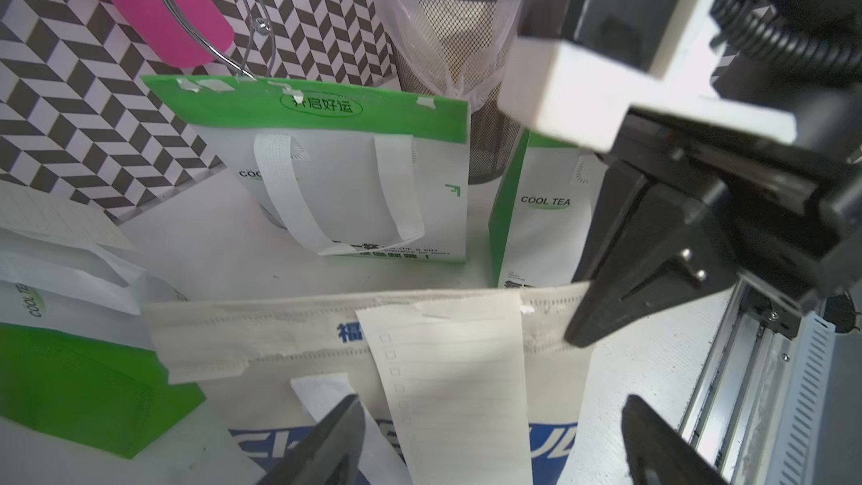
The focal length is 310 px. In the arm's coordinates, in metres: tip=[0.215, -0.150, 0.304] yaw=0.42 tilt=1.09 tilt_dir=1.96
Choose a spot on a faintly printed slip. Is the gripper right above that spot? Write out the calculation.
Faintly printed slip: at (447, 348)
Spot straight below the gripper: (468, 427)
Error right in the image: about -0.011 m
Error up in the image: about 0.028 m
Image right, in the arm's axes = (cos(yaw), sin(yaw)) = (cos(0.42), sin(0.42)) = (0.913, 0.408)
Image up, in the arm's axes = (-sin(yaw), cos(yaw)) = (-0.408, 0.913)
Move = error right * image right + error up * image up = -0.011 * (0.913, 0.408) + 0.028 * (-0.408, 0.913) = (-0.021, 0.021) m
Goal = tip + move = (0.215, -0.150) + (-0.021, 0.021) = (0.194, -0.129) m
Distance to move = sqrt((-0.021)^2 + 0.021^2) = 0.030 m
Lined up (within 0.02 m)? 0.030 >= 0.02, so no
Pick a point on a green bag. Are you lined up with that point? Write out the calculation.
Green bag: at (113, 393)
Spot straight below the gripper: (468, 427)
Error right in the image: about -0.309 m
Error up in the image: about 0.034 m
Image right, in the arm's axes = (cos(yaw), sin(yaw)) = (cos(0.42), sin(0.42)) = (0.913, 0.408)
Image up, in the arm's axes = (-sin(yaw), cos(yaw)) = (-0.408, 0.913)
Move = error right * image right + error up * image up = -0.309 * (0.913, 0.408) + 0.034 * (-0.408, 0.913) = (-0.296, -0.095) m
Goal = tip + move = (0.215, -0.150) + (-0.296, -0.095) = (-0.081, -0.245) m
Distance to move = sqrt((-0.296)^2 + (-0.095)^2) = 0.311 m
Lined up (within 0.02 m)? 0.311 >= 0.02, so no
